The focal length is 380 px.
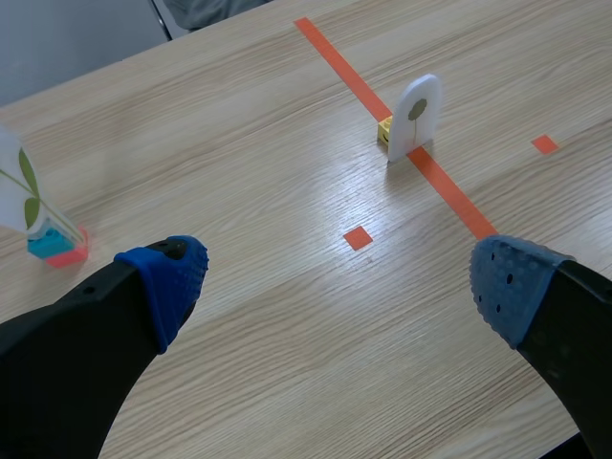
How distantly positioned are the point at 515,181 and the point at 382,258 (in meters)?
0.153

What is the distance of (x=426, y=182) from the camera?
1.203ft

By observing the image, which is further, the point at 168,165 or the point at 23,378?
the point at 168,165

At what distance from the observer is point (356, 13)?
49.1cm

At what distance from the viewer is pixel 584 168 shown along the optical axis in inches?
14.06

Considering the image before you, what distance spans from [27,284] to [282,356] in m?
0.260

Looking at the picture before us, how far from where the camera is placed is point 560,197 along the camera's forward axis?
0.346 metres

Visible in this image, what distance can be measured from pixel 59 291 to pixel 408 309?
0.321 m

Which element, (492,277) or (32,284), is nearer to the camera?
(492,277)

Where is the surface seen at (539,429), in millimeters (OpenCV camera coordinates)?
(165, 138, 265)

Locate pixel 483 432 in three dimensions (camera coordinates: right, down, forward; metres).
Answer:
(0.125, 0.141, 0.268)

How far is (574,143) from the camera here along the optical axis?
1.215ft

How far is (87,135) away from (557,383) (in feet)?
1.645

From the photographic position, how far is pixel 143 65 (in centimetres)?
48.6

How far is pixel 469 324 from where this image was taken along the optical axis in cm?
30.3

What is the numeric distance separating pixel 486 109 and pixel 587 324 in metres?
0.383

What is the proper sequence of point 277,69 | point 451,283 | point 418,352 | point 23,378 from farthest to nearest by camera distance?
point 277,69 → point 451,283 → point 418,352 → point 23,378

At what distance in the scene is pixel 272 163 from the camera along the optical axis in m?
0.395

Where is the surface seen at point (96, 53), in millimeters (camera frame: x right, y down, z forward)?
(-423, -365, 737)

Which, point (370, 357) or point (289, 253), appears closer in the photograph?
point (370, 357)

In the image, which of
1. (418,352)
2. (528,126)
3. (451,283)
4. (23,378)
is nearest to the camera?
(23,378)

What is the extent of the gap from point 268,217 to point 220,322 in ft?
0.356

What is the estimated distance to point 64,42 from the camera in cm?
71.2
